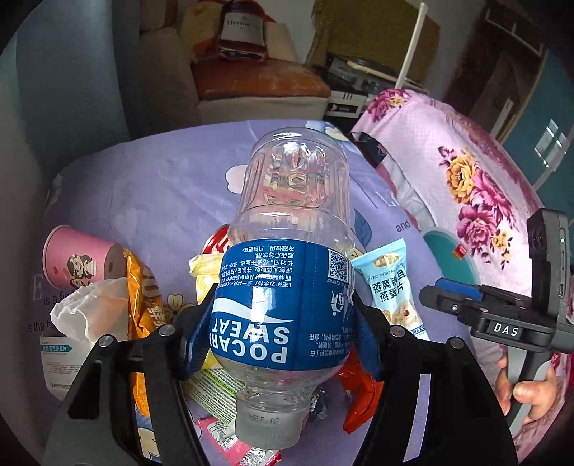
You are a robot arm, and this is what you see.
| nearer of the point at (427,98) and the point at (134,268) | The point at (134,268). |
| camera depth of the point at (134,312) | 0.11m. |
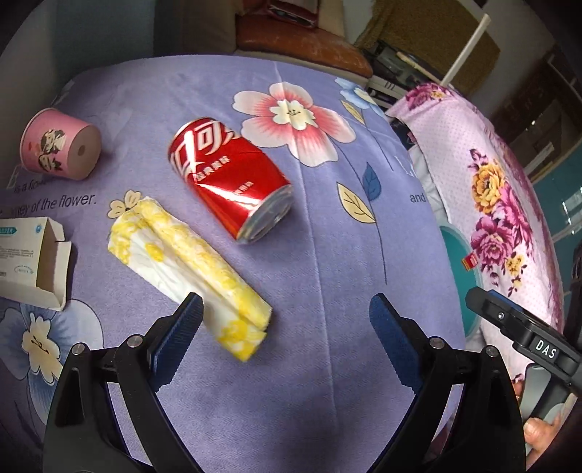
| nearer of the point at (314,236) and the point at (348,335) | The point at (348,335). |
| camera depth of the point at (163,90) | 0.22m. |
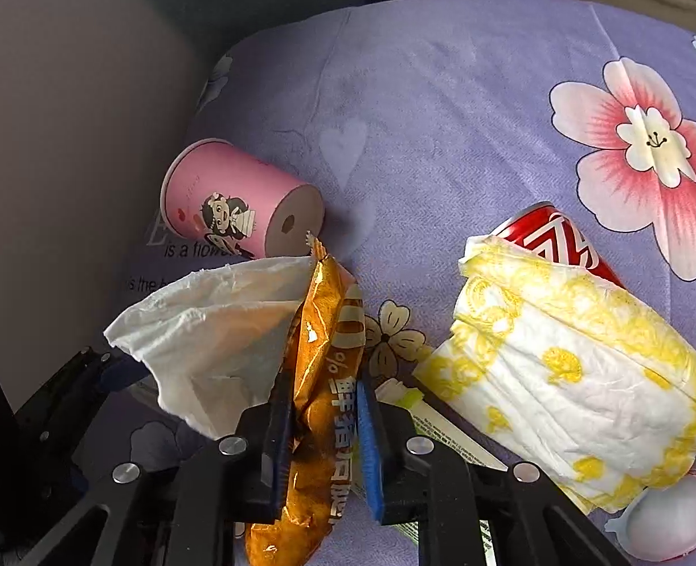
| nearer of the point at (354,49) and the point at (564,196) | The point at (564,196). |
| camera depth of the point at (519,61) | 0.20m. |
